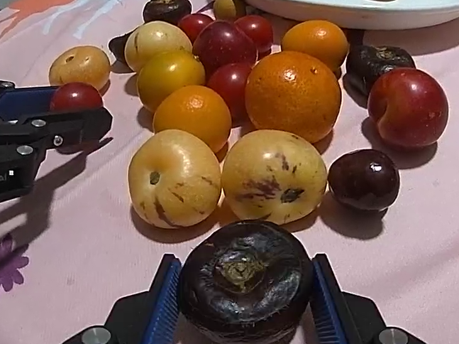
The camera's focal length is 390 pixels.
Which of the two, the dark brown fruit at (x=245, y=282) or the dark purple fruit at (x=364, y=179), is physically smaller?
A) the dark brown fruit B) the dark purple fruit
-> B
If the robot picked up the dark purple fruit at (x=364, y=179), would it need to carry it left or right to reach the dark brown fruit at (x=245, y=282)?
A) right B) left
-> B
For the dark brown fruit at (x=245, y=282) to reach the dark purple fruit at (x=364, y=179), which vertical direction in the image does it need to move?
A) down B) up
-> B
